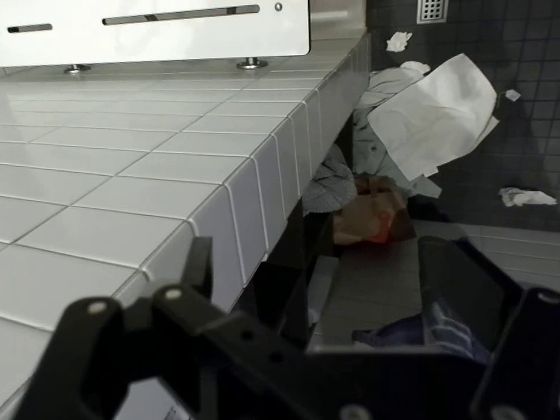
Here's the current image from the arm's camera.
Operator: From the camera's point of view, is pixel (x=416, y=68) more than 60 centimeters away? Write 1 for yes and 0 for no.
Robot: 1
Operator: Find the depth of pixel (x=124, y=18). (Unit: centimeters)
Robot: 89.6
Operator: Compute the depth of pixel (x=391, y=98) in camera coordinates. (Unit: centimeters)
Robot: 126.6
Operator: From where this photo was taken, how far away is pixel (x=34, y=75) (centimeters)?
Robot: 119.9
Operator: depth from camera for pixel (x=463, y=200)
(Unit: centimeters)
Robot: 142.0
Operator: How far is pixel (x=416, y=68) to pixel (x=463, y=200) (centimeters)?
Robot: 45.6
Operator: Checking: how far is pixel (x=186, y=72) from my camera right now (centimeters)?
Robot: 101.0
